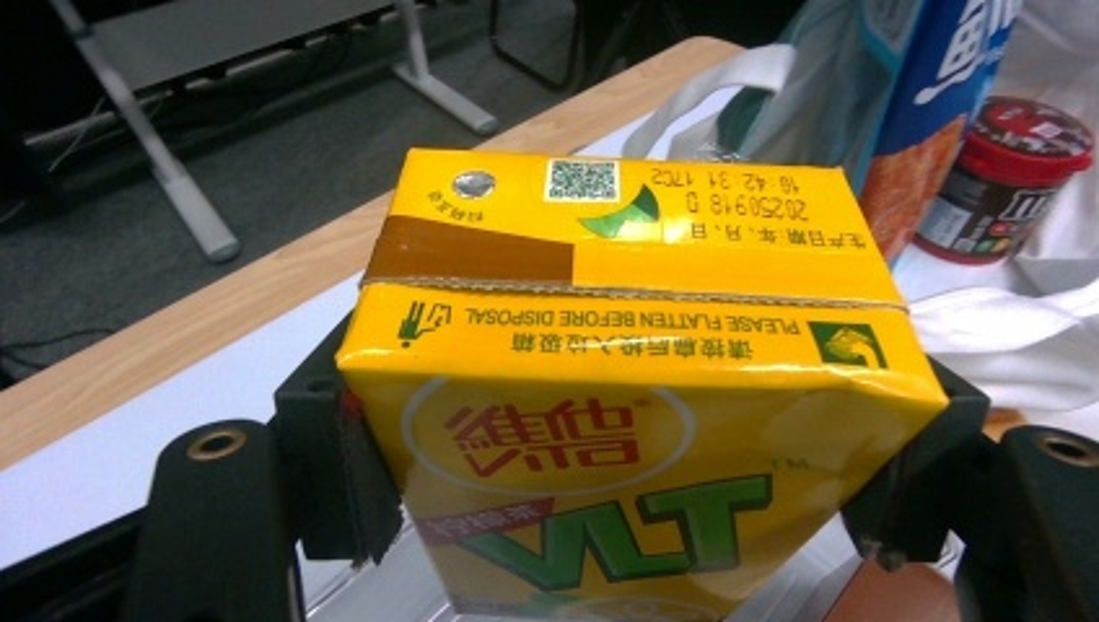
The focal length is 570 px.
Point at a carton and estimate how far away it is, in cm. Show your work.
Location: (623, 351)
Edges: (339, 376), (948, 404)
Apparent span = √((948 - 339)² + (404 - 376)²) = 610 px
Actual span ≈ 7.0 cm
Distance from the camera = focal length · actual span / apparent span = 570 · 7.0 / 610 = 6.5 cm
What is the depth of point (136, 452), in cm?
27.1
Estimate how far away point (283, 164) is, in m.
1.518
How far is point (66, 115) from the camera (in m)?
1.523
